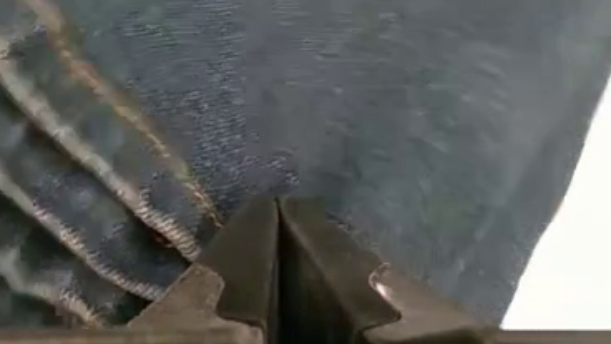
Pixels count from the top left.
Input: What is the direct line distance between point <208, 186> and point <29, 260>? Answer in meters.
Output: I'd say 0.039 meters.
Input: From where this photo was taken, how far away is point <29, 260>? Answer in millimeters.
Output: 100 millimeters from the camera.
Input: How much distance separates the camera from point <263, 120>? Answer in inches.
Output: About 4.8 inches from the camera.
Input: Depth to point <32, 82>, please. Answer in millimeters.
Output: 108 millimeters, roughly.
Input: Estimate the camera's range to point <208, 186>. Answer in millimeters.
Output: Roughly 114 millimeters from the viewpoint.
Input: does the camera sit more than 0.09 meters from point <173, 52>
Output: yes
